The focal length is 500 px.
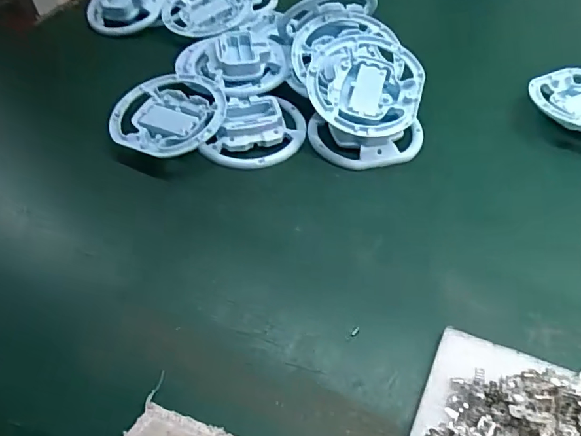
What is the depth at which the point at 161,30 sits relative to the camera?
61.5cm

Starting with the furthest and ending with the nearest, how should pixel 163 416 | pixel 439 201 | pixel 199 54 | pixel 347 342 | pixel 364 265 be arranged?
pixel 199 54 > pixel 439 201 > pixel 364 265 > pixel 347 342 > pixel 163 416

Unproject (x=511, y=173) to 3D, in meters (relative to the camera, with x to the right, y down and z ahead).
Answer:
(0.198, -0.040, 0.450)

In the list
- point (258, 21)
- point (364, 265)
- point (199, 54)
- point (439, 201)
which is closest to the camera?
point (364, 265)

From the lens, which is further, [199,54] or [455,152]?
[199,54]

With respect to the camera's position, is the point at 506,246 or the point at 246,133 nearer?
the point at 506,246

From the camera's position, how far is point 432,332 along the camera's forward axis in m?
0.338

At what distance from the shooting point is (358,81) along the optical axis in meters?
0.457

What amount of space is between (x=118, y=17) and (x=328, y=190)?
37.0 cm

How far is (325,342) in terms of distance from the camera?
0.337 m

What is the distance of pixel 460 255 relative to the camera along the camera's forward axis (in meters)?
0.387

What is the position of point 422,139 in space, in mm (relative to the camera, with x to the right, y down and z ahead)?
(124, -74, 473)

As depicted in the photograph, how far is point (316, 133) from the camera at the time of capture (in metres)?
0.478

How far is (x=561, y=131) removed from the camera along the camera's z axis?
19.11 inches

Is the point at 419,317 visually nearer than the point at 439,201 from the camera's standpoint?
Yes

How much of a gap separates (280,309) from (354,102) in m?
0.202

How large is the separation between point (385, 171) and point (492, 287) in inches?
5.36

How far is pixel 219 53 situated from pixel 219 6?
148 millimetres

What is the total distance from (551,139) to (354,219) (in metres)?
0.222

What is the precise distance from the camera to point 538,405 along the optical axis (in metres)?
0.280

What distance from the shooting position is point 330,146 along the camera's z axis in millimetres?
463

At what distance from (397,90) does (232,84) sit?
159mm

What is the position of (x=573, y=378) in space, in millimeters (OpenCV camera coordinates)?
(169, 96, 301)
